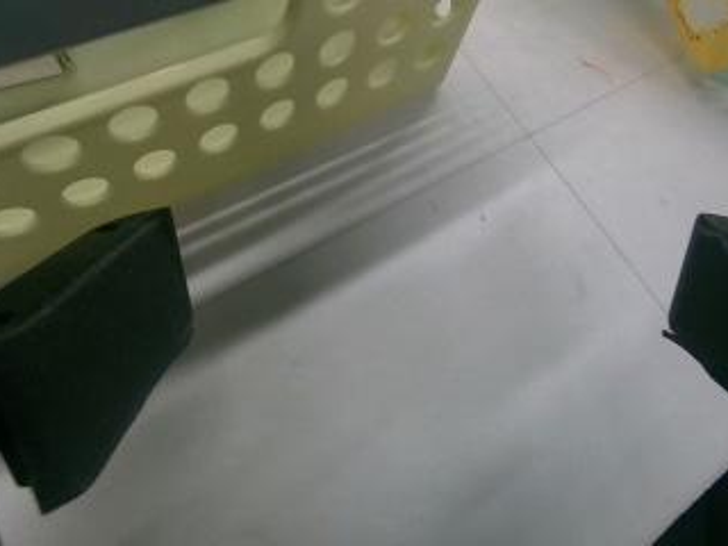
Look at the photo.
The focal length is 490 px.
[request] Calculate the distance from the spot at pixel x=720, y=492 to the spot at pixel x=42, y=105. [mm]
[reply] Close to 202 mm.
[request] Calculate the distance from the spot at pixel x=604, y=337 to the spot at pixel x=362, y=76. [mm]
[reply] Close to 94 mm.
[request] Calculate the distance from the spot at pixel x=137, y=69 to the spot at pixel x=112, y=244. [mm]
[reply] Close to 95 mm.
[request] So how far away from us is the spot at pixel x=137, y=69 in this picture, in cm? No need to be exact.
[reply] Roughly 14 cm from the viewpoint.
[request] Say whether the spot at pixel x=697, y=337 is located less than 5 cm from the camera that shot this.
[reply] no
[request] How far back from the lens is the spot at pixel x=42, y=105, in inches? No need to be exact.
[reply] Roughly 5 in.
